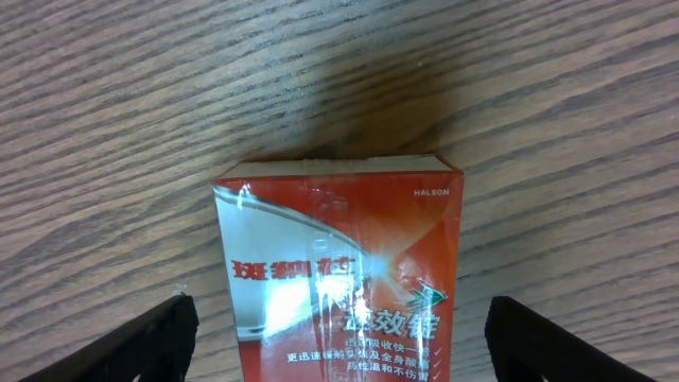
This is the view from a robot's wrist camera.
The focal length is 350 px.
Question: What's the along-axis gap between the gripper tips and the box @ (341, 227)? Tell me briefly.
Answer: Looking down the gripper's axis, the fingertips are behind the box @ (341, 227) by 1.0 centimetres.

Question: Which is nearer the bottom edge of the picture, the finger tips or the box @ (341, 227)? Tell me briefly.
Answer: The finger tips are closer to the bottom edge than the box @ (341, 227).

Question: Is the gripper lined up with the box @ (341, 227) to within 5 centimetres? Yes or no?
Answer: Yes.

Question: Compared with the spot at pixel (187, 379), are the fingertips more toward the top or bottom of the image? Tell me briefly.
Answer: The fingertips are nearer the top of the image than the spot at pixel (187, 379).

